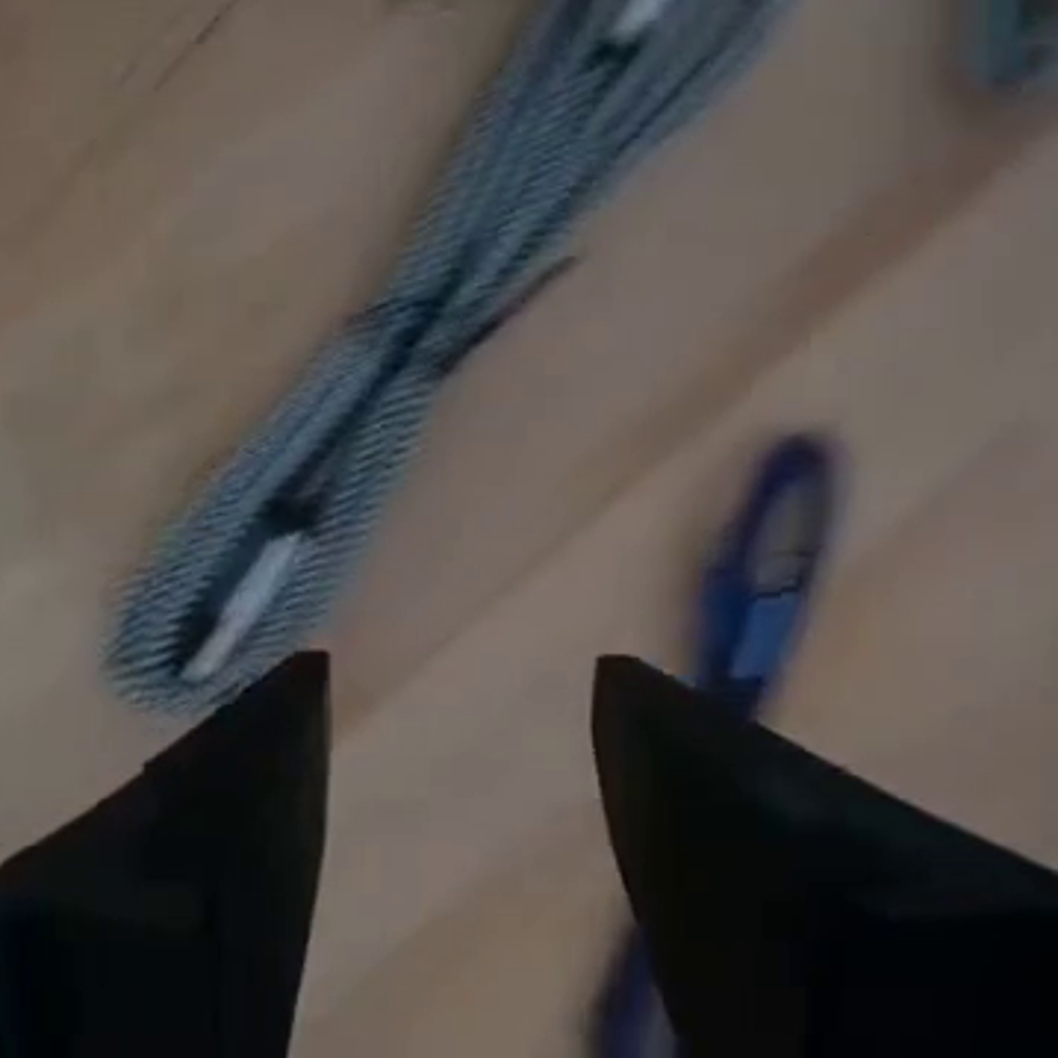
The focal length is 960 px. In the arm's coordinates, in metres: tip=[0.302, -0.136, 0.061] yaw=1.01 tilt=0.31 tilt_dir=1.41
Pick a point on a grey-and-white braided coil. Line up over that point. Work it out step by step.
Grey-and-white braided coil: pixel (626, 60)
Where the gripper would land: (336, 557)
Gap right in the image ≈ 0.048 m
Gap up in the image ≈ 0.084 m
Image right, in the arm's axes = (cos(yaw), sin(yaw)) = (cos(1.01), sin(1.01)) = (0.532, 0.847)
Image up, in the arm's axes = (-sin(yaw), cos(yaw)) = (-0.847, 0.532)
Move = gap right · image right + gap up · image up = 0.048 · (0.532, 0.847) + 0.084 · (-0.847, 0.532) = (-0.046, 0.085) m
Target = tip + move = (0.302, -0.136) + (-0.046, 0.085) = (0.256, -0.051) m
Distance to move = √((-0.046)² + 0.085²) = 0.097 m
Lined up already (within 0.02 m)? 0.097 ≥ 0.02, so no
